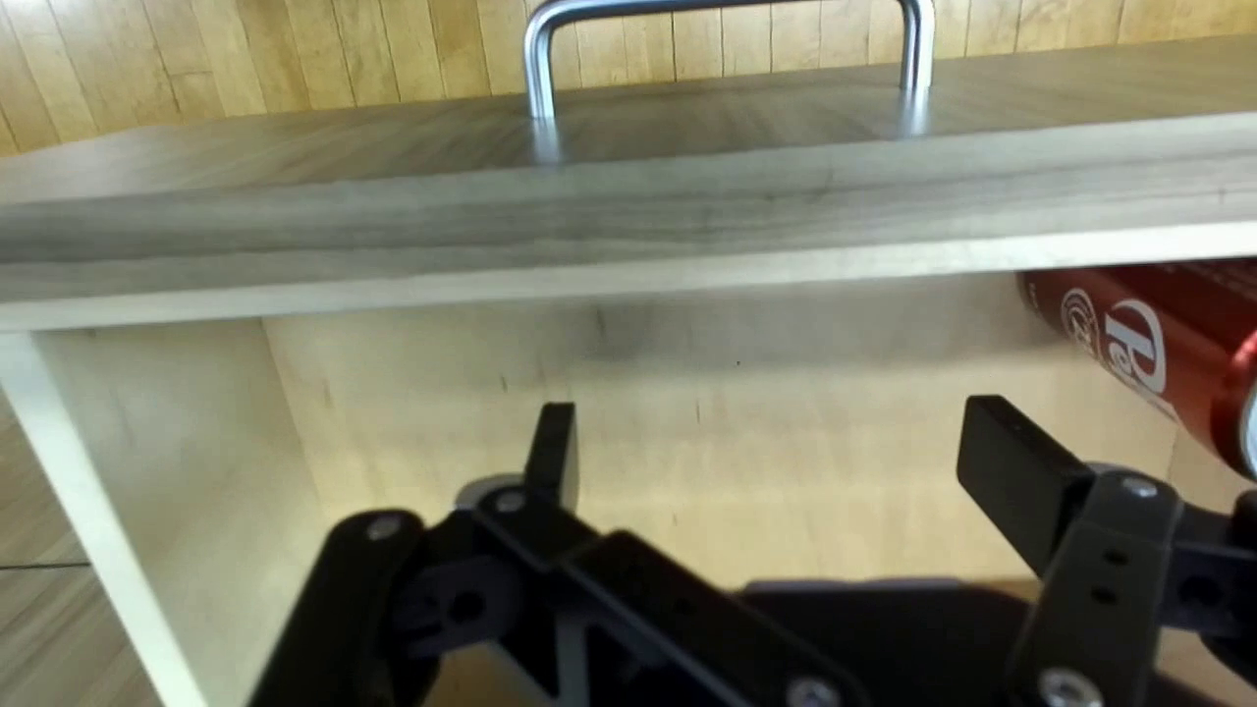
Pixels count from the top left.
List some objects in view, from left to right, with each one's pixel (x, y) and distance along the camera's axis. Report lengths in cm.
- wooden drawer: [34, 528], 41.0 cm
- wooden drawer: [63, 643], 32.8 cm
- wooden drawer: [769, 310], 25.7 cm
- red soda can: [1182, 337], 17.1 cm

